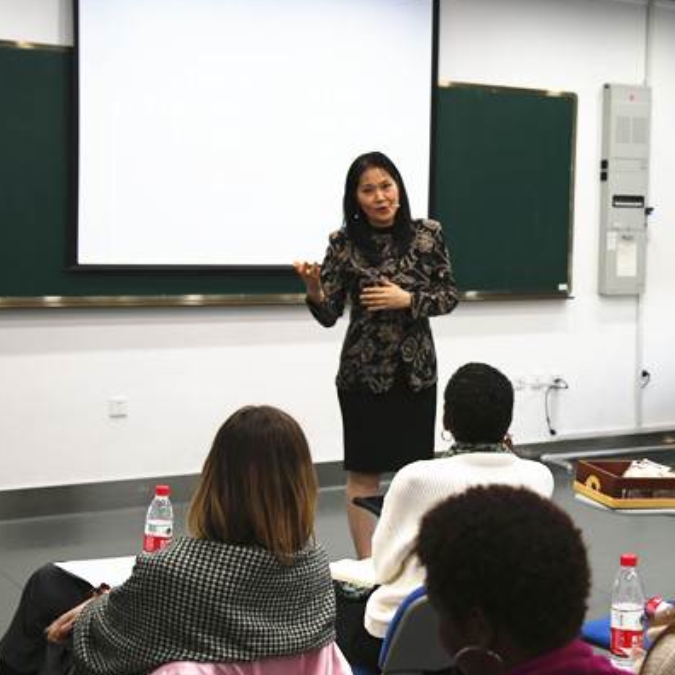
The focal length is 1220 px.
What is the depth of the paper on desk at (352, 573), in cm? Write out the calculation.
Edges: (330, 573), (374, 573)
Real size ≈ 11.7 cm
Size in pixels = 374 - 330 = 44 px
Distance from the camera = focal length · real size / size in pixels = 1220 · 11.7 / 44 = 324.4 cm
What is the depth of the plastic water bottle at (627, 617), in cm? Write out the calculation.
Edges: (628, 553), (625, 666)
Real size ≈ 23.7 cm
Size in pixels = √((628 - 625)² + (666 - 553)²) = 113 px
Distance from the camera = focal length · real size / size in pixels = 1220 · 23.7 / 113 = 255.9 cm
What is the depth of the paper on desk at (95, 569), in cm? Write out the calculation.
Edges: (53, 565), (137, 558)
Real size ≈ 19.4 cm
Size in pixels = √((137 - 53)² + (565 - 558)²) = 84 px
Distance from the camera = focal length · real size / size in pixels = 1220 · 19.4 / 84 = 281.8 cm
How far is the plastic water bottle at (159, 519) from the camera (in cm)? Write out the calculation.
Edges: (162, 485), (156, 550)
Real size ≈ 17.2 cm
Size in pixels = √((162 - 156)² + (550 - 485)²) = 65 px
Distance from the camera = focal length · real size / size in pixels = 1220 · 17.2 / 65 = 322.8 cm
